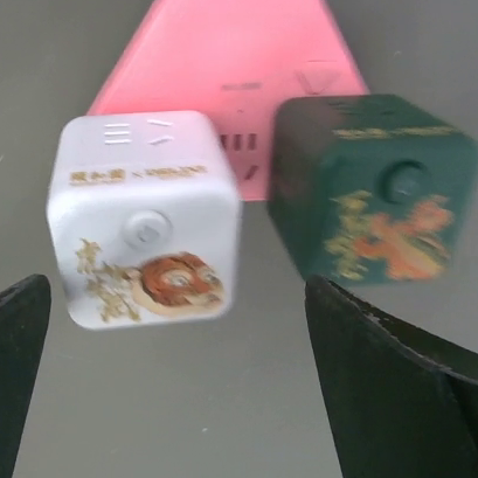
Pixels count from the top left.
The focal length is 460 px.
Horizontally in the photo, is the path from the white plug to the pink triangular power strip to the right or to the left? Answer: right
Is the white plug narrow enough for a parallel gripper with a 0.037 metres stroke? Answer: no
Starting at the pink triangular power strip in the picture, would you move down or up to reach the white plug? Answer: down
